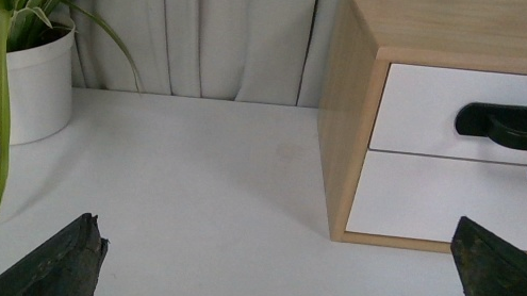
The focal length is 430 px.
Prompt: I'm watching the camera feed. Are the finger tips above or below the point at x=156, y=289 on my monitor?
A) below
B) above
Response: B)

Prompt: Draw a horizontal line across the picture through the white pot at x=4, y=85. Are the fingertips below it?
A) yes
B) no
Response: A)

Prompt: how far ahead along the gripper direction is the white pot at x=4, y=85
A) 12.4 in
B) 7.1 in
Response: A)

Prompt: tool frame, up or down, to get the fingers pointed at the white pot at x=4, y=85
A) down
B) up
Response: A)

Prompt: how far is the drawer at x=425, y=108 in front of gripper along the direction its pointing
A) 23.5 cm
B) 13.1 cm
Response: A)

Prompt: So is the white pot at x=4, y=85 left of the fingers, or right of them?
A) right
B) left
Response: B)

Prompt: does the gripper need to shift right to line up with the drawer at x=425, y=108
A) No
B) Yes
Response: B)

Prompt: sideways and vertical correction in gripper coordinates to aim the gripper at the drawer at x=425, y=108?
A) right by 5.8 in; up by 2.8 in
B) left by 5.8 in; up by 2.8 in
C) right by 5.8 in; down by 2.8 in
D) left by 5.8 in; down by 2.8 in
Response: C)

